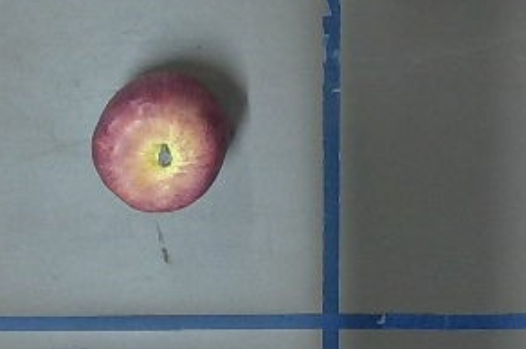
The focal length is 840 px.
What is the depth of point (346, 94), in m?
0.50
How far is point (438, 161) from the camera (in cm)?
50.4
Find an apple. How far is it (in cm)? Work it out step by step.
Pixel: (159, 143)
Opposite edges: (112, 191), (210, 93)
Size in the image = √((210 − 112)² + (191 − 93)²) = 139 px
Physical size ≈ 7.4 cm
Distance = focal length × physical size / size in the image = 840 × 7.4 / 139 = 44.7 cm
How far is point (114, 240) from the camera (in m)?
0.52
